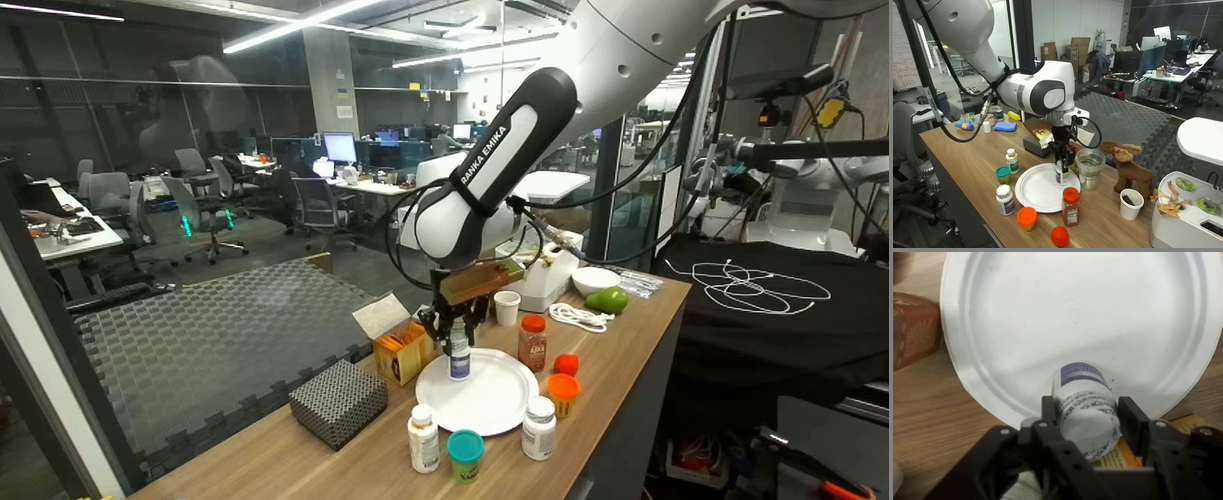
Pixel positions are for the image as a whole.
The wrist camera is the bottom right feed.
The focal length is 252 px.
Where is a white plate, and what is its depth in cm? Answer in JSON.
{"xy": [1088, 314], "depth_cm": 21.2}
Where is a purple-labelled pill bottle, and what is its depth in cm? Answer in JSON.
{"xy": [1086, 408], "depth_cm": 14.8}
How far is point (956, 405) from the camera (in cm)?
24.7
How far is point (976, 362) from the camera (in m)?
0.21
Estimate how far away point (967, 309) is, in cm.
20.2
